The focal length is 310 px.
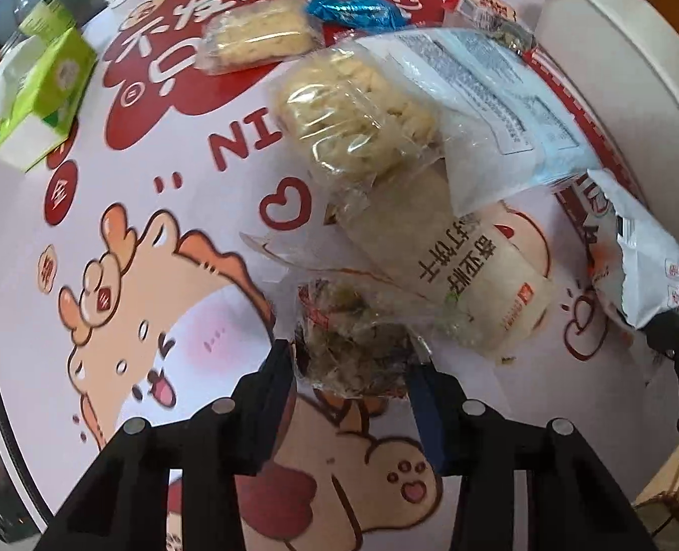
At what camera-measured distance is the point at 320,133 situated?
127 mm

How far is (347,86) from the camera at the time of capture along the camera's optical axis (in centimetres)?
12.5

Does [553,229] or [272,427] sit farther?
[553,229]

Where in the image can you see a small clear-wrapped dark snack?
(354, 337)

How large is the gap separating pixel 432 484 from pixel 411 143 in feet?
0.56

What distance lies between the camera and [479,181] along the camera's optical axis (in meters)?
0.13

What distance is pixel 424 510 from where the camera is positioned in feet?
0.43

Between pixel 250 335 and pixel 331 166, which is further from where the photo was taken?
pixel 250 335

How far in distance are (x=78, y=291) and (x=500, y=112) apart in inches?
11.25

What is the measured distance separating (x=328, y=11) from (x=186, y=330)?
9.18 inches

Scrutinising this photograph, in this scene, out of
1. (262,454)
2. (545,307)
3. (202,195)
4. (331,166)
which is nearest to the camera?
(262,454)

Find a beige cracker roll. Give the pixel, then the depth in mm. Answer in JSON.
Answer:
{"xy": [466, 272], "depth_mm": 136}

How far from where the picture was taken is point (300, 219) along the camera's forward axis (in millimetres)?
159

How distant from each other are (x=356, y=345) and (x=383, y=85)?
11.1cm

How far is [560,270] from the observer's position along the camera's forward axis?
147 mm

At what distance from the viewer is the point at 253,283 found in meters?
0.16

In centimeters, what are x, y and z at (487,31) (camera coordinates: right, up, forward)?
(10.5, 17.4, 15.0)

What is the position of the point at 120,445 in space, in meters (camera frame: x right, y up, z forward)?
(-0.056, -0.043, 0.055)

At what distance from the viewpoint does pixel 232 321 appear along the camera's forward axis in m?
0.15
